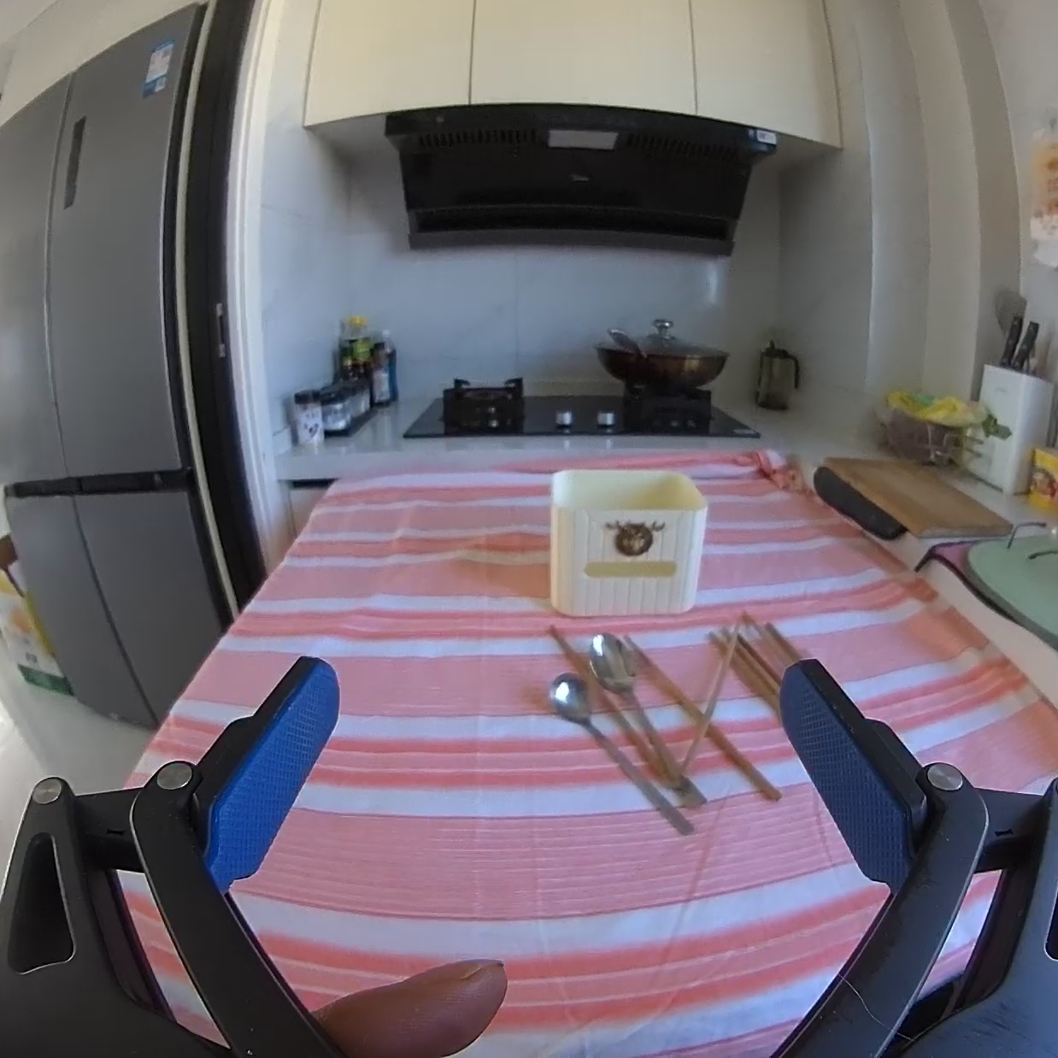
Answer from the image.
Operator: Would a robot that picked up the cream ribbed square container at (625,531) and carried it to the pink-and-white striped cloth at (458,820) need to move it farther from the camera or closer to the camera?
Robot: Closer.
Operator: In the image, should the cream ribbed square container at (625,531) move up or down to reach the pink-and-white striped cloth at (458,820)?
Robot: Down.
Operator: Going by the photo, to move the cream ribbed square container at (625,531) to where the pink-and-white striped cloth at (458,820) is, would you go right or left?
Robot: Left.
Operator: Is the cream ribbed square container at (625,531) too wide for a parallel gripper with a 10 centimetres stroke? (Y/N)
Robot: Y.
